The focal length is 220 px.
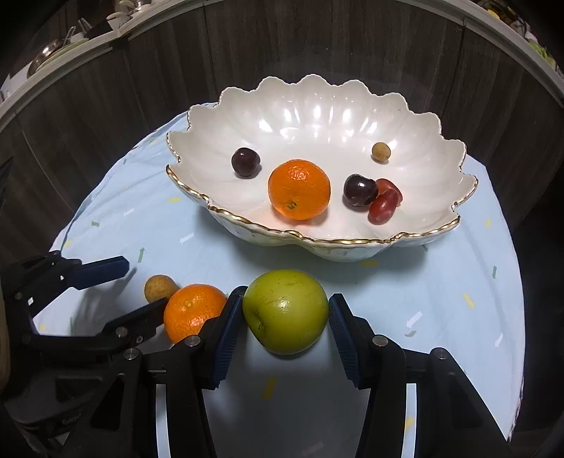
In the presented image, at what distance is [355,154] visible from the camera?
9.19 inches

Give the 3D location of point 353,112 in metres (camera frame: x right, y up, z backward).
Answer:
(0.091, 0.176, -0.245)

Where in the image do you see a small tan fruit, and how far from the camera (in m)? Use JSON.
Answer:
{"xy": [381, 152], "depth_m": 0.210}

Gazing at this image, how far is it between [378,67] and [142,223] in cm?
51.2

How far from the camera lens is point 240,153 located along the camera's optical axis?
193 mm

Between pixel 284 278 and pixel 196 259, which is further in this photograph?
pixel 196 259

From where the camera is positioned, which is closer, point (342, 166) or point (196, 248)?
point (196, 248)

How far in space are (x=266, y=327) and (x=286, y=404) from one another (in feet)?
0.186

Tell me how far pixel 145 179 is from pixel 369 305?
275 mm

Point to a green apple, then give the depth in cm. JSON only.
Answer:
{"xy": [284, 312], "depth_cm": 10.0}

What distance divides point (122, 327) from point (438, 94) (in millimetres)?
605

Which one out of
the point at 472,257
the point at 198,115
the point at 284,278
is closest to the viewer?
the point at 284,278

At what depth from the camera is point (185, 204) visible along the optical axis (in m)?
0.198

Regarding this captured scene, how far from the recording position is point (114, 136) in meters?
0.530

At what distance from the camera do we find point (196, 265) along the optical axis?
162mm

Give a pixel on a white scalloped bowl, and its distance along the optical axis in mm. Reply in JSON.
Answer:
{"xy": [440, 229], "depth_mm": 95}

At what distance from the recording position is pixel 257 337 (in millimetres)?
109

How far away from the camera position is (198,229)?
0.180m

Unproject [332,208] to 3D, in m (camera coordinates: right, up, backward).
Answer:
(0.040, 0.029, -0.183)

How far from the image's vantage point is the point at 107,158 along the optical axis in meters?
0.540
